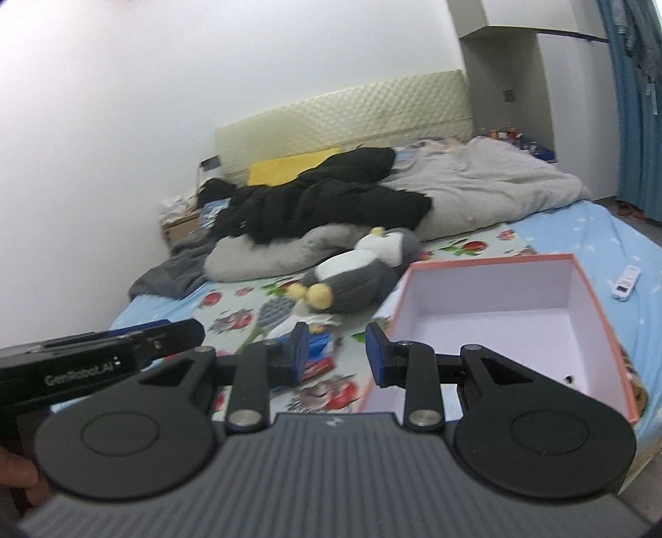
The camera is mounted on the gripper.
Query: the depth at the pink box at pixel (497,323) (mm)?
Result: 487 millimetres
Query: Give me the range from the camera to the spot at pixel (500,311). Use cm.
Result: 50.7 centimetres
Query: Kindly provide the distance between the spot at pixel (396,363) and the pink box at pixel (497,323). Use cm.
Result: 47.8 centimetres
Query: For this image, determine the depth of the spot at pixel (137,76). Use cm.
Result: 155.2 centimetres
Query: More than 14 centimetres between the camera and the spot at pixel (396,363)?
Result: no
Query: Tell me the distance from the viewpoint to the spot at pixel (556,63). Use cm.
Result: 122.5 centimetres
